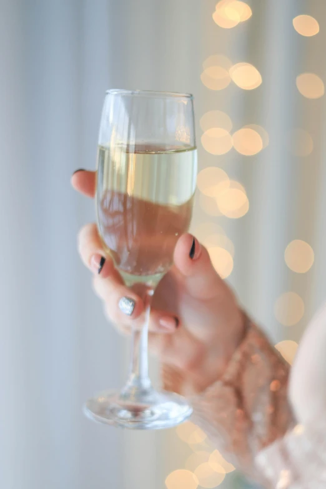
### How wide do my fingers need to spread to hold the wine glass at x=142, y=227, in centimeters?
Best guess: 4.8 centimeters.

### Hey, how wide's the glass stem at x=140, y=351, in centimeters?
It's about 0.9 centimeters across.

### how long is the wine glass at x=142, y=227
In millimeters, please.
That's around 179 millimeters.

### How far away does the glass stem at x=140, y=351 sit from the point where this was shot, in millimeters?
Maybe 515 millimeters.

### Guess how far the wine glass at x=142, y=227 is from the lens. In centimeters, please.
Around 48.1 centimeters.

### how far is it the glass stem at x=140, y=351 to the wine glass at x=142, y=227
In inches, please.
3.1 inches or so.

